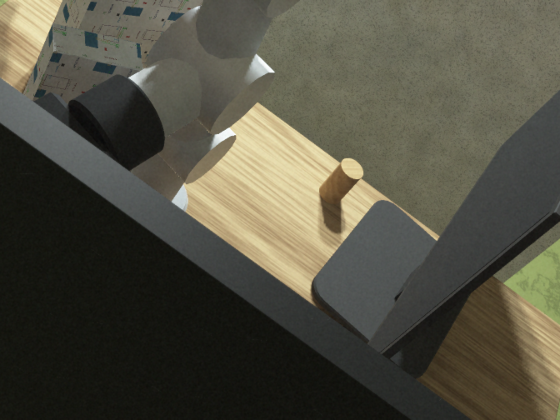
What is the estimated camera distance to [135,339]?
0.434m

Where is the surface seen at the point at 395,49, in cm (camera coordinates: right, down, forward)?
(18.5, -25.7, 149.7)

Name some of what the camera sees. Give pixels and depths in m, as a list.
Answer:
- monitor [481, 224]: 0.928 m
- cylinder [341, 181]: 1.164 m

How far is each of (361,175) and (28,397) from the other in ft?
2.354

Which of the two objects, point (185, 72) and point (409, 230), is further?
point (409, 230)

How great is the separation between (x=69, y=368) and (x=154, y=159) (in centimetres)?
50.2

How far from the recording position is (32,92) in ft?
3.101

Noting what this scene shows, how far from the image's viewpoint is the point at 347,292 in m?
1.108

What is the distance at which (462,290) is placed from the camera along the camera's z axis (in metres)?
0.772

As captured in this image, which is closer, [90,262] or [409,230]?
[90,262]

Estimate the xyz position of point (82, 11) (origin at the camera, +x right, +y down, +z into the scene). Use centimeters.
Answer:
(-20.7, -20.8, 97.5)

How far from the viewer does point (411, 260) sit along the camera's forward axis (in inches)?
46.90

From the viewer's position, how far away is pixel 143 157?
71.2cm

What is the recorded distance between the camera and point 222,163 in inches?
45.09

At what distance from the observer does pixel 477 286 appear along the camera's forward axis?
76.3 centimetres

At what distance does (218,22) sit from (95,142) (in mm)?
132

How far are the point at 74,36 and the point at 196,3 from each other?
0.154 metres
